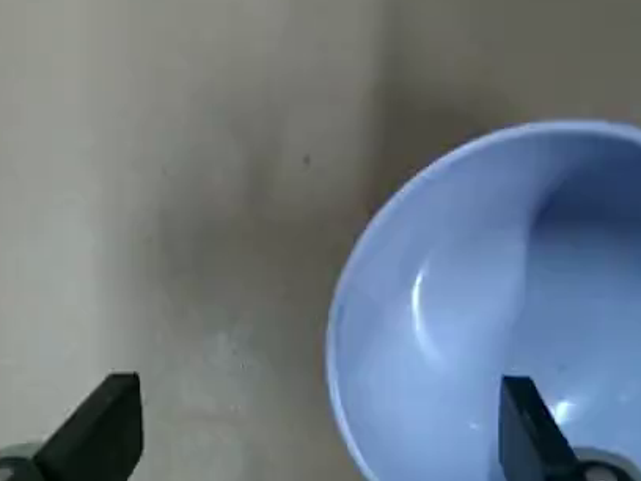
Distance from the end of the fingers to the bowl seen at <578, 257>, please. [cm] 10.6 centimetres.
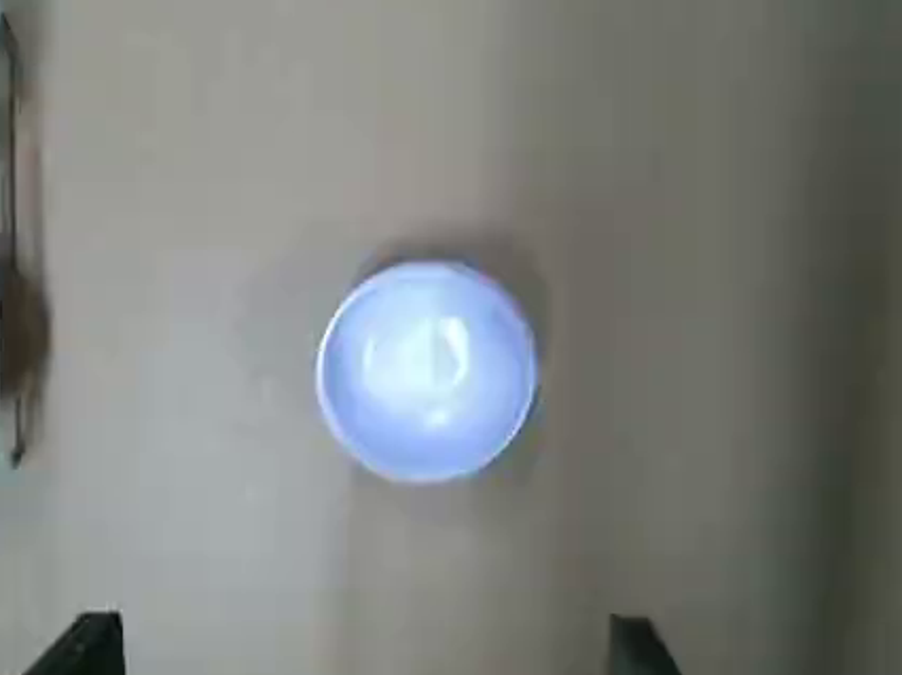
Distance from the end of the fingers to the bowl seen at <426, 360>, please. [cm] 39.5 centimetres.
